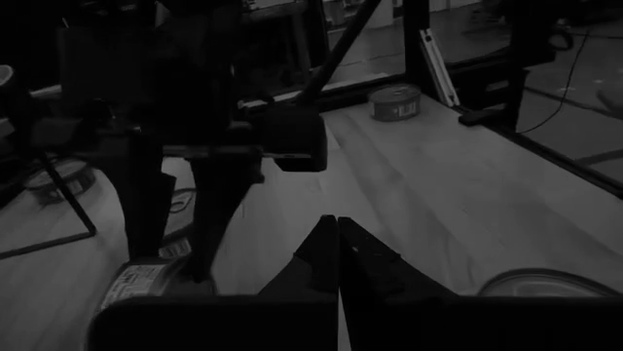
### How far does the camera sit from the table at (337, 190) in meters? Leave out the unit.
0.36

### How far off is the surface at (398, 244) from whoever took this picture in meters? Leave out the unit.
0.27

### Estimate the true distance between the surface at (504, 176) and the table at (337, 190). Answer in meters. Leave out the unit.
0.18

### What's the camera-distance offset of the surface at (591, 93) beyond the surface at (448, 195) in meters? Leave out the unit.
2.05

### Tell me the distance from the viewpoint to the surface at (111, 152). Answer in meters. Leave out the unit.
0.19

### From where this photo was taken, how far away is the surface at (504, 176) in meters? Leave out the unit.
0.32

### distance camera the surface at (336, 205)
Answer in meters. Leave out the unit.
0.34

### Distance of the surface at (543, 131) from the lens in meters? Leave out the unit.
2.02

